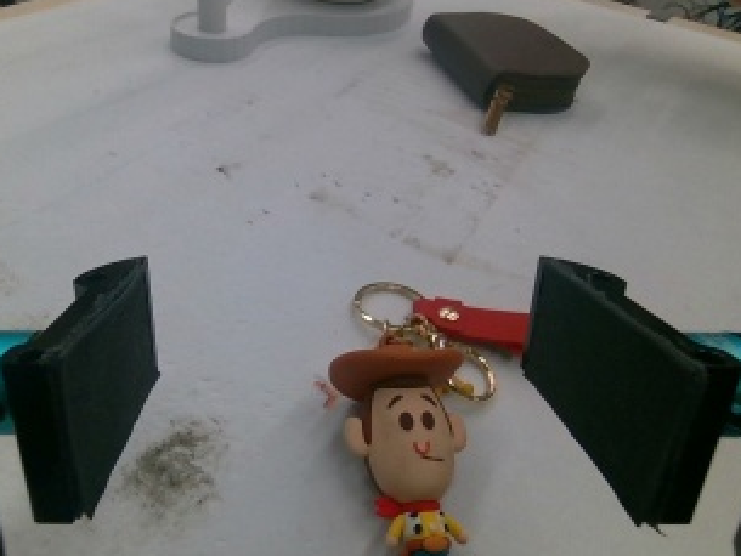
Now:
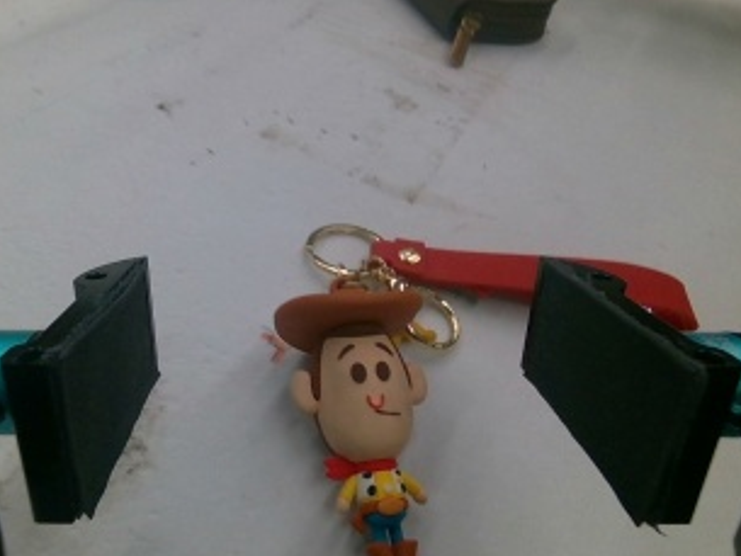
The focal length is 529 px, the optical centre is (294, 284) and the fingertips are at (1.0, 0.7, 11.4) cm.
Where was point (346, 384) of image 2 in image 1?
[395, 431]
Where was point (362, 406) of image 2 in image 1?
[409, 451]
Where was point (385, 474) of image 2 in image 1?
[429, 515]
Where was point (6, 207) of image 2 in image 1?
[87, 259]
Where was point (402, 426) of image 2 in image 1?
[444, 471]
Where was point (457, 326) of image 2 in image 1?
[493, 381]
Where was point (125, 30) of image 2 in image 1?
[186, 97]
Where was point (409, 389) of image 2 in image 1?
[451, 437]
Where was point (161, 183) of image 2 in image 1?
[222, 240]
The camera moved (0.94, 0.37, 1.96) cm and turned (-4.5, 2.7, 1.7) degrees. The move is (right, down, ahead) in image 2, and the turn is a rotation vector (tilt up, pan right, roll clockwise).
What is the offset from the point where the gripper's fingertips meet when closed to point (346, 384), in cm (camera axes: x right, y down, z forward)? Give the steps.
In image 1: (395, 431)
Lens distortion: small
Without the rotation = (395, 431) rotated by (4.5, -2.7, -1.7) degrees = (371, 384)
Shift in x = 371 - 346 = 25 px
Pixels from centre = 371 - 294 = 77 px
Depth = (focal length × move right - pixels from centre × move ahead) / shift = (529 × 0.94 - 77 × 1.96) / 25 = (497.26 - 150.92) / 25 = 346.34 / 25 = 13.9 cm
Right of the camera = (x - centre x) × depth / focal length = (346 - 294) × 13.9 / 529 = 1.4 cm
Down from the camera = (y - centre y) × depth / focal length = (384 - 284) × 13.9 / 529 = 2.6 cm
From the fingertips = (right, down, depth) - fingertips = (1.4, 2.6, 13.9) - (1.0, 0.7, 11.4) = (0.4, 1.9, 2.5) cm
If I closed now, would that point be between the fingertips? no
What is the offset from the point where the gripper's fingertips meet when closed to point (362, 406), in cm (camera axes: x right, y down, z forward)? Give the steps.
In image 1: (409, 451)
Lens distortion: small, but the parallax is too slight for a reliable depth
Depth by eye ≈ 12.9 cm
Right of the camera = (x - centre x) × depth / focal length = (362 - 294) × 12.9 / 529 = 1.7 cm
Down from the camera = (y - centre y) × depth / focal length = (406 - 284) × 12.9 / 529 = 3.0 cm
From the fingertips = (right, down, depth) - fingertips = (1.7, 3.0, 12.9) - (1.0, 0.7, 11.4) = (0.7, 2.3, 1.5) cm
If I closed now, would that point be between the fingertips? no
